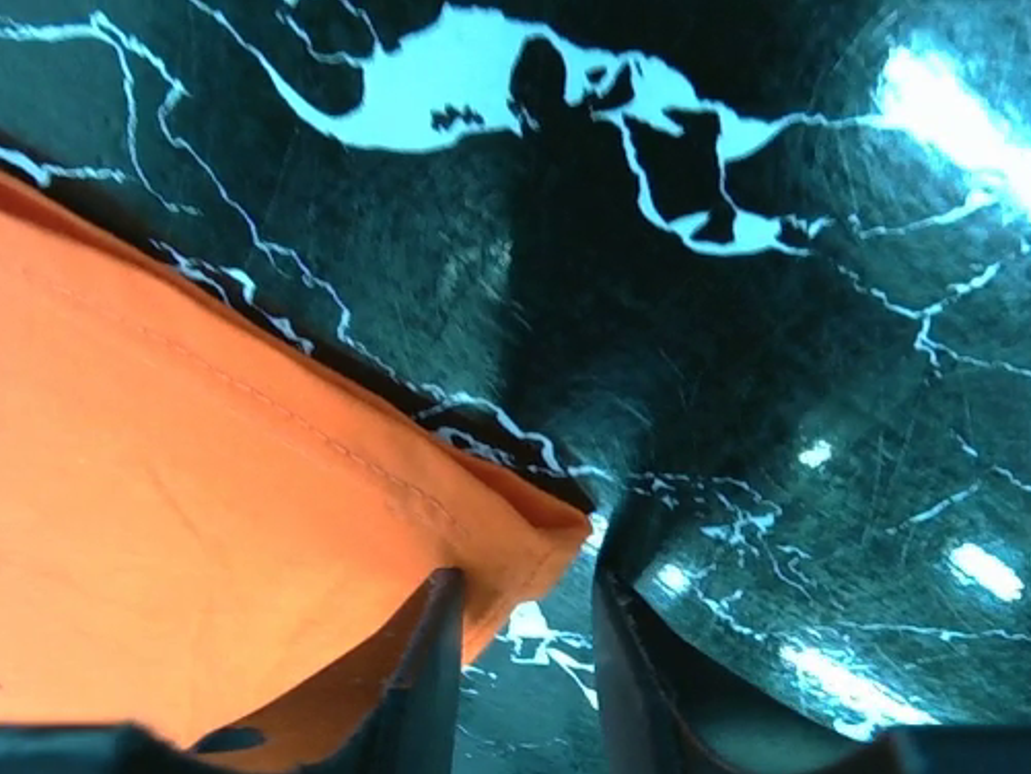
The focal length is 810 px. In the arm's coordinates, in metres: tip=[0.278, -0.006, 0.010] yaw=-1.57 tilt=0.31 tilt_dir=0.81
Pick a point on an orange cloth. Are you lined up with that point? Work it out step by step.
Orange cloth: pixel (140, 517)
Going straight down, the gripper lands at: (525, 590)
Error right in the picture: about -0.081 m
Error up in the picture: about 0.002 m
Picture right, in the arm's axes = (cos(yaw), sin(yaw)) = (cos(-1.57), sin(-1.57)) = (0.001, -1.000)
Picture up, in the arm's axes = (-sin(yaw), cos(yaw)) = (1.000, 0.001)
Move = error right * picture right + error up * picture up = -0.081 * (0.001, -1.000) + 0.002 * (1.000, 0.001) = (0.002, 0.081) m
Target = tip + move = (0.278, -0.006) + (0.002, 0.081) = (0.280, 0.075) m
Distance to move = sqrt(0.002^2 + 0.081^2) = 0.081 m
Lined up (within 0.02 m)? 0.081 >= 0.02, so no
